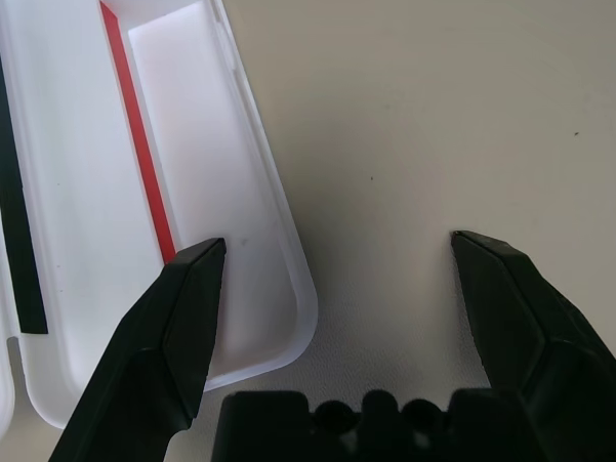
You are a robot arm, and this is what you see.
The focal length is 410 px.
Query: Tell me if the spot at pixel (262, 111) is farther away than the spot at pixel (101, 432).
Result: Yes
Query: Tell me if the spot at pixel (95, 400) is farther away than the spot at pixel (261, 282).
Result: No
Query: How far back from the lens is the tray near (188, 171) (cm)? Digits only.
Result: 13.9
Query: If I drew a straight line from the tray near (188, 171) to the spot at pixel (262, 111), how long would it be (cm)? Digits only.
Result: 3.3
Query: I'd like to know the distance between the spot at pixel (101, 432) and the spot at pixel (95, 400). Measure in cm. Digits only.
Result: 0.6
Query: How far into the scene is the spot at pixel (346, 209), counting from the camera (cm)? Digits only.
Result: 12.7
